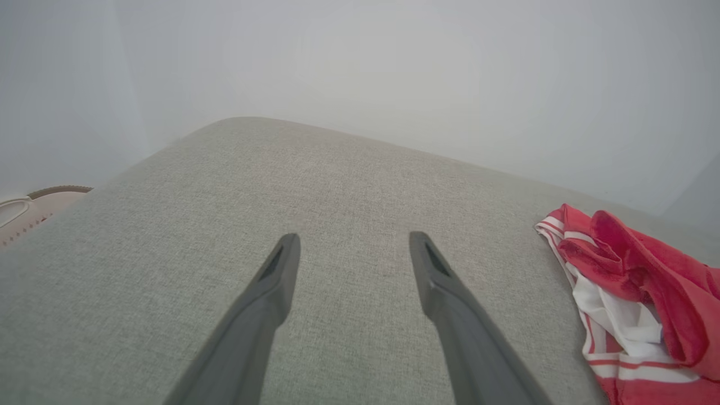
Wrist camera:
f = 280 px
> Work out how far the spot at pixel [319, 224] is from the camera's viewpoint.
25.8 cm
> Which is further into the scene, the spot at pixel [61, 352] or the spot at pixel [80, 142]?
The spot at pixel [80, 142]
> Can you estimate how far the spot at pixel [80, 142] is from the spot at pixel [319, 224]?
68.8 cm
